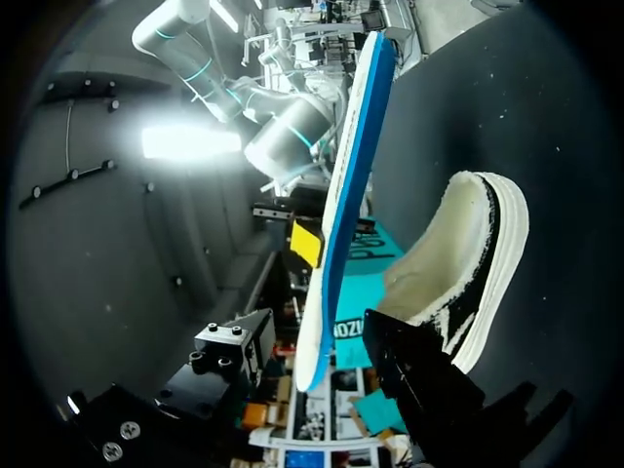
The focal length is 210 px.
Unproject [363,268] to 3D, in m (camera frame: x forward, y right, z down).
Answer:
(0.370, 0.083, 0.052)

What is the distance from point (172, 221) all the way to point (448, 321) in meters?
3.301

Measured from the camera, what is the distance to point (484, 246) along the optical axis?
0.106 metres

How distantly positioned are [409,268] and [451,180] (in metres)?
0.092

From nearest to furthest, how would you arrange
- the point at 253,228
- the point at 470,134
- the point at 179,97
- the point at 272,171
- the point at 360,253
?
the point at 470,134, the point at 272,171, the point at 360,253, the point at 179,97, the point at 253,228

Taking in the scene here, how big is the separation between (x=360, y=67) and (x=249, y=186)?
5.723m

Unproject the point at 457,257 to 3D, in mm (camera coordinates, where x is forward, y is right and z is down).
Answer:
(138, 113, 14)

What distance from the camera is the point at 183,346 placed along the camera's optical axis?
239.0cm

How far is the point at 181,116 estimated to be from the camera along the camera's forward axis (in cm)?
219.0

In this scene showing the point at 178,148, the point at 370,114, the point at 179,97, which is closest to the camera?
the point at 370,114

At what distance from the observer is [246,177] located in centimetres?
505.4

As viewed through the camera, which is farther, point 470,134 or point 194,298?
point 194,298

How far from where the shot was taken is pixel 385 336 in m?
0.080

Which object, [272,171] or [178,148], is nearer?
[272,171]

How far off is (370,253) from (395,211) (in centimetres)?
12.0

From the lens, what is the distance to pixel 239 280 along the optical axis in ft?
13.316

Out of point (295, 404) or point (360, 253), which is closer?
point (360, 253)

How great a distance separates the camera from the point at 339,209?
80 mm

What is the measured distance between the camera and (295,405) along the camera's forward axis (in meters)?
1.812

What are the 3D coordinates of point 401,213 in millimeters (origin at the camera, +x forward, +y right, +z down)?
(419, 180, -59)

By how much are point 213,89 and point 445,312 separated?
27.57 inches

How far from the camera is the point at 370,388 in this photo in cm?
187.7

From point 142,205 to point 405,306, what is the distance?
293.5 cm
